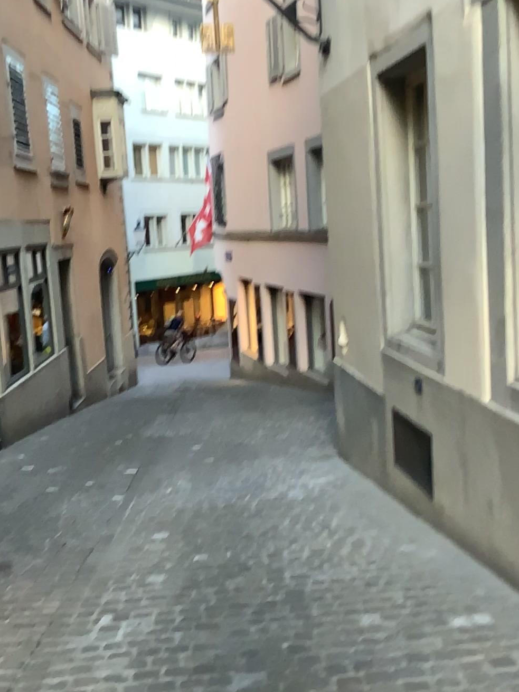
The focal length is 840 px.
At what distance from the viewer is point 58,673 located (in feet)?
10.8

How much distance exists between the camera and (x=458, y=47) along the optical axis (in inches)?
155

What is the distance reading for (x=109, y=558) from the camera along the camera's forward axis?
4826mm

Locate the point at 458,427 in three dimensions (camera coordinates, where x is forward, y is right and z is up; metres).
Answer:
(4.44, 1.04, -0.43)

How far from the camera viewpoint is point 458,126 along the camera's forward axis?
401 centimetres

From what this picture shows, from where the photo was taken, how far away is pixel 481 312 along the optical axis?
12.8 feet

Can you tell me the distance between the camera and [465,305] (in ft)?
13.5

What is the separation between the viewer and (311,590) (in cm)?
402

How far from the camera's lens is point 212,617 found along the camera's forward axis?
3758mm

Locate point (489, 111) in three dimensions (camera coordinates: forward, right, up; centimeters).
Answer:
(368, 101, 103)

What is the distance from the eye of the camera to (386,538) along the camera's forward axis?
4724mm

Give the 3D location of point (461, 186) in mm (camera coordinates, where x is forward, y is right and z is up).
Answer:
(3992, 962, 759)
